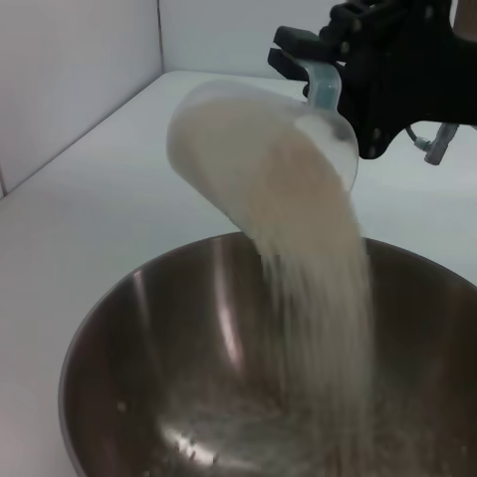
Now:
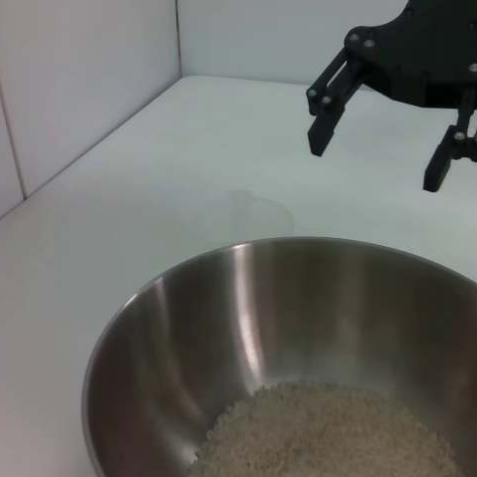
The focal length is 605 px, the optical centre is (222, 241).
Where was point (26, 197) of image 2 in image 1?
[6, 193]
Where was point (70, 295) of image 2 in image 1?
[50, 290]
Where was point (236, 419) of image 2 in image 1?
[216, 411]
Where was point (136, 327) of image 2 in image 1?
[115, 320]
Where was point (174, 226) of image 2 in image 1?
[155, 221]
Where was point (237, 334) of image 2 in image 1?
[217, 326]
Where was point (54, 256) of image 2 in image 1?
[34, 252]
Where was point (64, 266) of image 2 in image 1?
[44, 262]
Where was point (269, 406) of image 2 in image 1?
[249, 398]
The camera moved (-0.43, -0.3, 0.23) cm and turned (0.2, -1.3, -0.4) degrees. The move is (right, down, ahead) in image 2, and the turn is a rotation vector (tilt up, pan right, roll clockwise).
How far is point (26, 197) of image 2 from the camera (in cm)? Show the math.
In image 1: (6, 193)
Lens distortion: small
Corrected for the turn = (6, 193) rotated by (-0.2, 1.3, 0.4) degrees = (22, 194)
Shift in x = 22 - 26 = -4 px, too small to triangulate
Depth ~ 61.3 cm
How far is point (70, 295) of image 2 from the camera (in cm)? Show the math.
In image 1: (50, 290)
Lens distortion: small
Corrected for the turn = (50, 290) rotated by (-0.2, 1.3, 0.4) degrees = (64, 291)
Shift in x = 64 - 70 = -6 px, too small to triangulate
Depth ~ 48.2 cm
